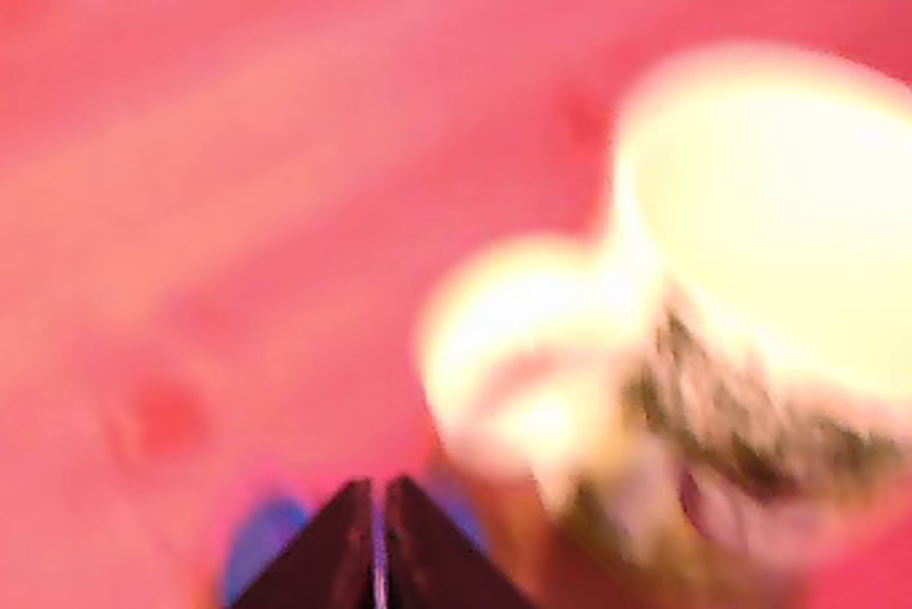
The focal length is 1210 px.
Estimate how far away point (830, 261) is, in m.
0.26
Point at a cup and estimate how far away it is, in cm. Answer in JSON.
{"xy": [816, 299], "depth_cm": 26.1}
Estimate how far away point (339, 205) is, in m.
0.31
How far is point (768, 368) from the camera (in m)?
0.19
